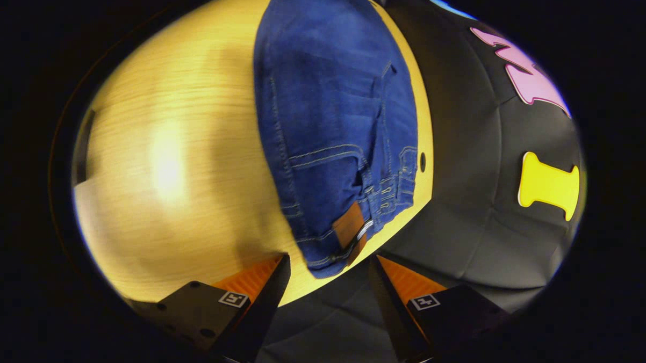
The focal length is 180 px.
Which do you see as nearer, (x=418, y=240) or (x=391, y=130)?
(x=391, y=130)

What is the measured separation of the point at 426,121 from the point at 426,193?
248 millimetres

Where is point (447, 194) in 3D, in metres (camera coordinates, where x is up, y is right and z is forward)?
(-0.045, 0.408, 0.457)

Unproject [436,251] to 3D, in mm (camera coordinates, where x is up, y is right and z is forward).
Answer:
(-274, 402, 463)

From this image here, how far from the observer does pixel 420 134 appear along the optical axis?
0.37 m

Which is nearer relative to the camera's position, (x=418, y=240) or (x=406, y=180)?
(x=406, y=180)

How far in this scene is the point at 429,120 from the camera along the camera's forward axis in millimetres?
446

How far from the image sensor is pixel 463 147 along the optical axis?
1.245 ft

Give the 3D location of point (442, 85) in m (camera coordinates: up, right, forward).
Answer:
(0.361, 0.387, 0.376)

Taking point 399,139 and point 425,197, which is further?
point 425,197

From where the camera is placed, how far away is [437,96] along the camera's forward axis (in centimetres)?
40.7

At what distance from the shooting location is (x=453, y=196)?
0.44m

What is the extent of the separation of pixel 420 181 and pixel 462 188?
0.606ft

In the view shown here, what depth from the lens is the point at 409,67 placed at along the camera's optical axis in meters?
0.35

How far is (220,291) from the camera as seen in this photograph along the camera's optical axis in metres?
0.06

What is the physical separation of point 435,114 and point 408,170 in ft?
1.12

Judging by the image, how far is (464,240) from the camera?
38.4 cm

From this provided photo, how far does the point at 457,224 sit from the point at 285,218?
55.6cm

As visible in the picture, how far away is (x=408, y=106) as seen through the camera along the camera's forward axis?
10.79 inches

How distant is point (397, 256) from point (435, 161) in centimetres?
43.7

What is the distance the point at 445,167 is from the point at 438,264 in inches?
15.14
